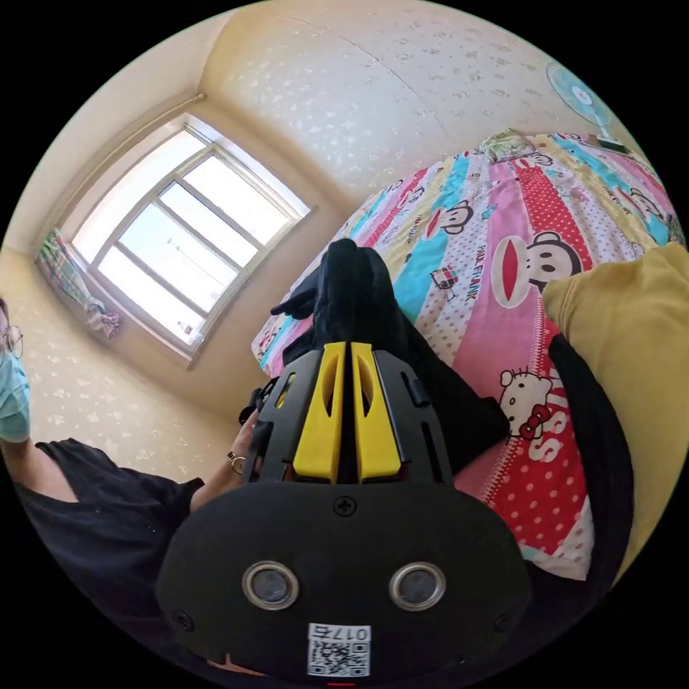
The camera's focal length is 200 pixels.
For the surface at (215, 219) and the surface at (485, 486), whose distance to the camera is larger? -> The surface at (215, 219).
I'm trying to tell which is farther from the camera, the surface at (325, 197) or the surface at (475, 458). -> The surface at (325, 197).
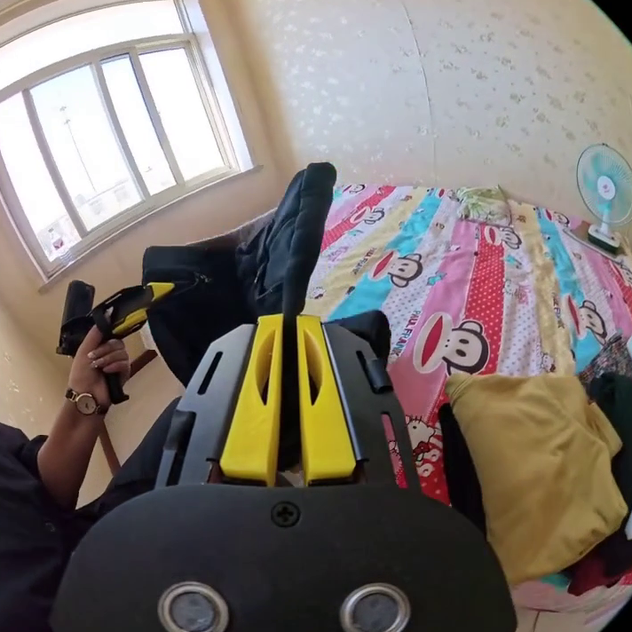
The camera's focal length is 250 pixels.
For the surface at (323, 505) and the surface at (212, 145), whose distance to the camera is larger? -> The surface at (212, 145).
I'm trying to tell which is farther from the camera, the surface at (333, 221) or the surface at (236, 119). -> The surface at (236, 119).
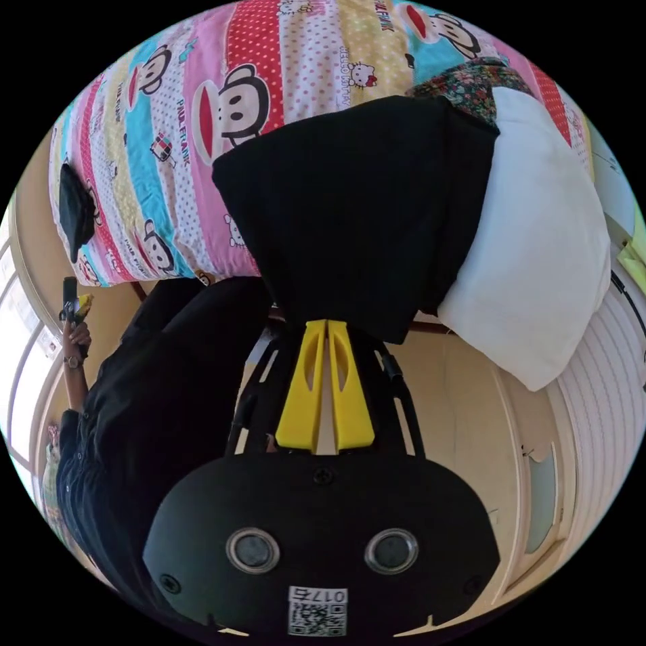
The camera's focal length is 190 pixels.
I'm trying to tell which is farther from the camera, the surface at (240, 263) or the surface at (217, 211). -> The surface at (240, 263).
